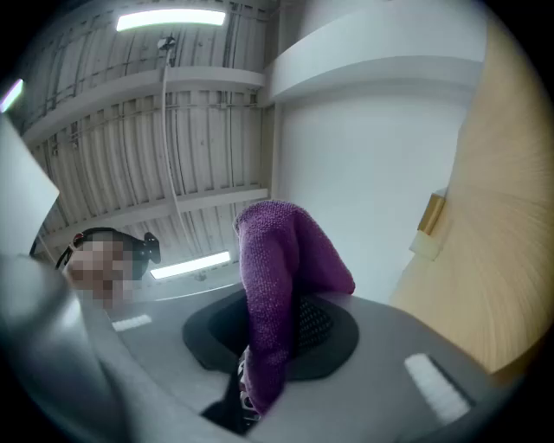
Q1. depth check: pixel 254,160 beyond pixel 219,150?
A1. yep

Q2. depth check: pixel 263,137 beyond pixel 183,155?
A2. yep

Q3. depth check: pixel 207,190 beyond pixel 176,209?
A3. yep

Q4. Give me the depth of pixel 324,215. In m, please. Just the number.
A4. 1.30

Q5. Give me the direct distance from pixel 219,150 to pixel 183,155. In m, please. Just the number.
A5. 0.46

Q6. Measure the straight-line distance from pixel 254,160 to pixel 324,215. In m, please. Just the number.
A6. 1.30

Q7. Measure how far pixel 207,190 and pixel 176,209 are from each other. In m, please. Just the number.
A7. 0.55

